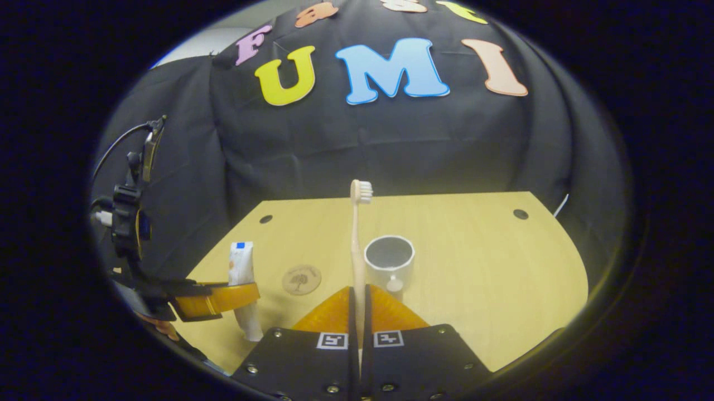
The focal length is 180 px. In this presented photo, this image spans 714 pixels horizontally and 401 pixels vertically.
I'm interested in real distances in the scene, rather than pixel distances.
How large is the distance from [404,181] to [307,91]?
1.854 feet

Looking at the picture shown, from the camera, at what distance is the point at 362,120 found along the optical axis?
57.7cm

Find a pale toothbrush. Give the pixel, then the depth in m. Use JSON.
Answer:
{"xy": [358, 269], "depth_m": 0.141}

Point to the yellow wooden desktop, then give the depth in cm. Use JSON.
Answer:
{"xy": [502, 262], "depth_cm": 27.4}

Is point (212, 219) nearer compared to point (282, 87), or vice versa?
point (282, 87)

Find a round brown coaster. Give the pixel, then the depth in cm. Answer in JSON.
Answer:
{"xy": [301, 279], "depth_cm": 34.0}

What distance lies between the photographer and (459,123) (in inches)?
18.39

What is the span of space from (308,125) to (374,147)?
292mm

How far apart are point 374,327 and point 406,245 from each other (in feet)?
0.70

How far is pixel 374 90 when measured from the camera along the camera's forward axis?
0.50 metres

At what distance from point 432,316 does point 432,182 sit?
510 mm

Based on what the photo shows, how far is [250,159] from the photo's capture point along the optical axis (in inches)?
32.15

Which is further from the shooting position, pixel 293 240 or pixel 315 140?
pixel 315 140

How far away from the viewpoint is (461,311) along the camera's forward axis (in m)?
0.21

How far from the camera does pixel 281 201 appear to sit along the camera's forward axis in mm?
742

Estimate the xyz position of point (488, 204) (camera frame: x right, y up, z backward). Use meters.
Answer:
(0.419, 0.001, -0.469)

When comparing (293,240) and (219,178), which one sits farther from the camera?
(219,178)

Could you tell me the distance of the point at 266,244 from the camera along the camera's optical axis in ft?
1.55

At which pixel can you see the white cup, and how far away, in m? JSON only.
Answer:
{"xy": [389, 259], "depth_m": 0.315}

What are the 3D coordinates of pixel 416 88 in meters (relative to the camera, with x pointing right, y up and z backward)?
(0.195, 0.441, -0.453)

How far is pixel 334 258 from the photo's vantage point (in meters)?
0.40
